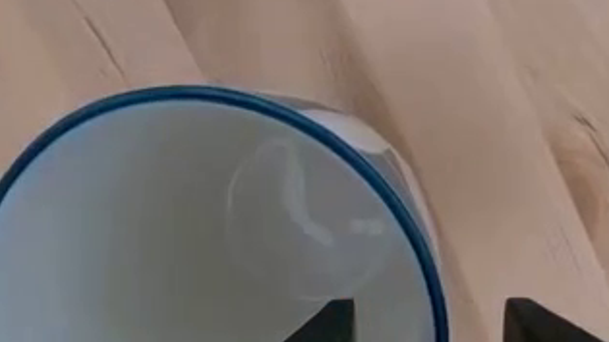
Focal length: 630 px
Range to the surface at x=528, y=143? Round it. Say it as you would aloud.
Answer: nineteen centimetres
distance from camera to the surface at x=60, y=107? Round it. Say it as you would aloud.
Answer: twenty-three centimetres
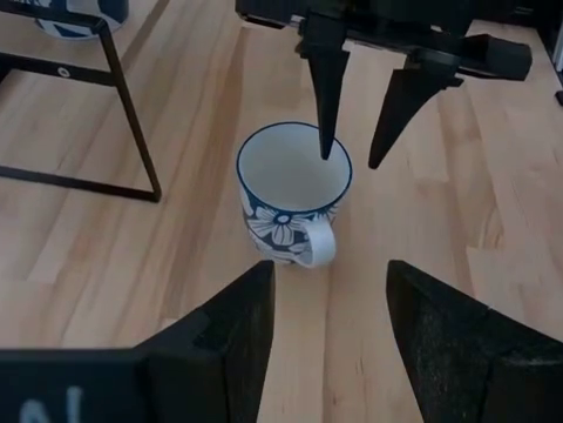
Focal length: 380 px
Range to the surface at x=378, y=304? Round it. Say it as you would aloud.
Answer: thirty-three centimetres
distance from camera to the surface at x=516, y=92? Round it. Say it as you would aloud.
Answer: fifty-two centimetres
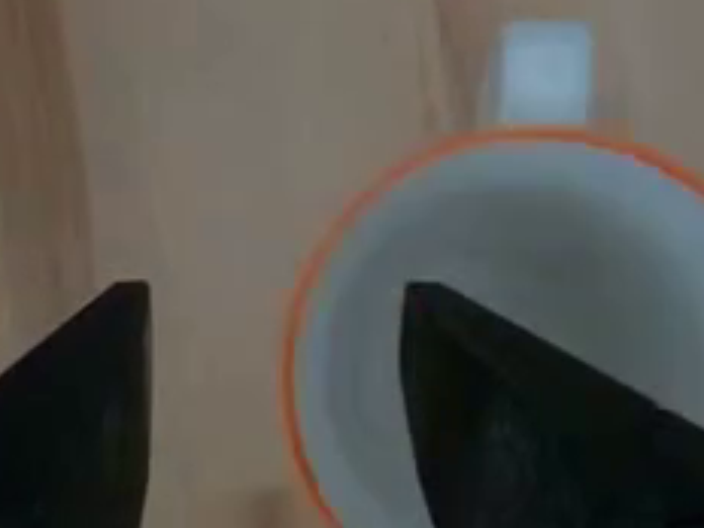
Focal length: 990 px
Range to the surface at x=341, y=98? Round it. Say it as you would aloud.
Answer: twenty-eight centimetres
distance from camera to the surface at x=301, y=256? Round it. Say it as you would aloud.
Answer: twenty-eight centimetres
